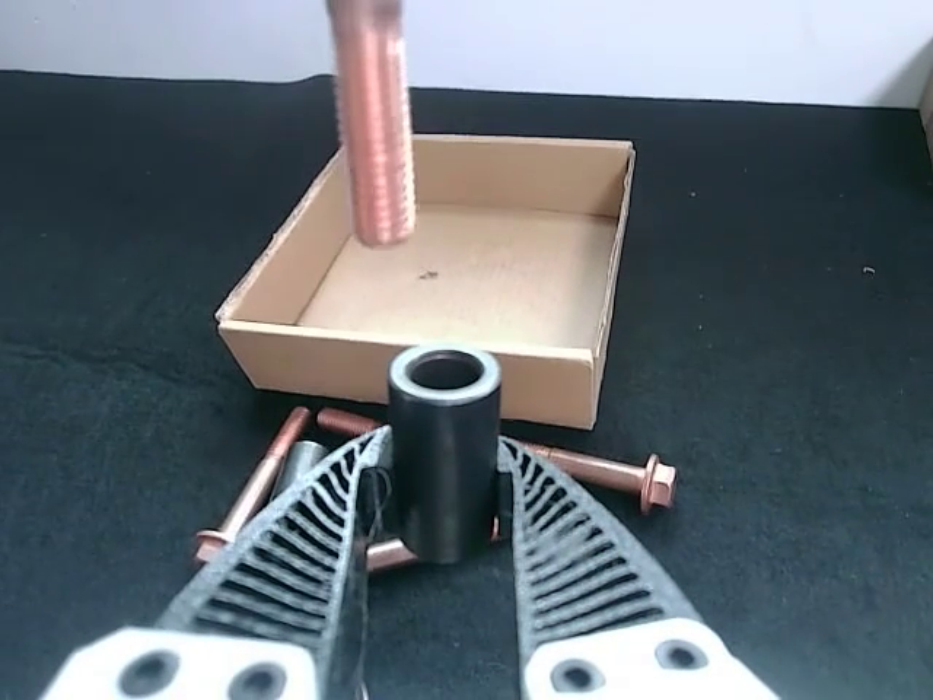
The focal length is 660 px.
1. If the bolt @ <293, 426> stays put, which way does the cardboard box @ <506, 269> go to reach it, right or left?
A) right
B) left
B) left
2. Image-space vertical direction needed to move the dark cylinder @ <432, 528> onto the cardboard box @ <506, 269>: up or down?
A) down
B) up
B) up
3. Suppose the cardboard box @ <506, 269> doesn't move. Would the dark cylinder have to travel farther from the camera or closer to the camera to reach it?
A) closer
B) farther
B) farther
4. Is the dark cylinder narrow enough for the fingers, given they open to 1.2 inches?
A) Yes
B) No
A) Yes
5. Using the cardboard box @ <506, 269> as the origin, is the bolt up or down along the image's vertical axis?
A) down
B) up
A) down
